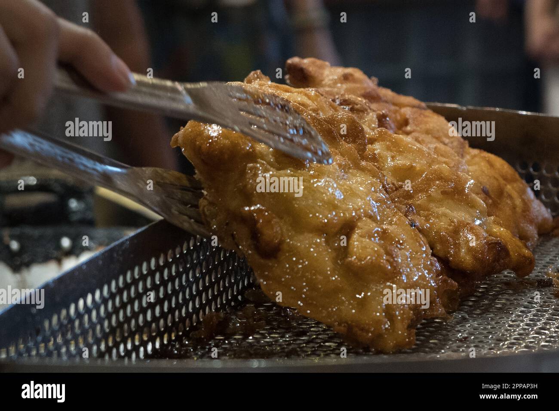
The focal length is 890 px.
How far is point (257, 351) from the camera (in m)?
0.529
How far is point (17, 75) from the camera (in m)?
0.410
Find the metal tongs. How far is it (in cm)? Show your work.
Location: (214, 108)
Opposite edges: (57, 72), (324, 142)
Size in pixels = √((324 − 57)² + (142 − 72)²) = 276 px
Real size ≈ 15.0 cm
Depth = focal length × real size / size in pixels = 890 × 15.0 / 276 = 48.4 cm
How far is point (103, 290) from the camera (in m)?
0.552
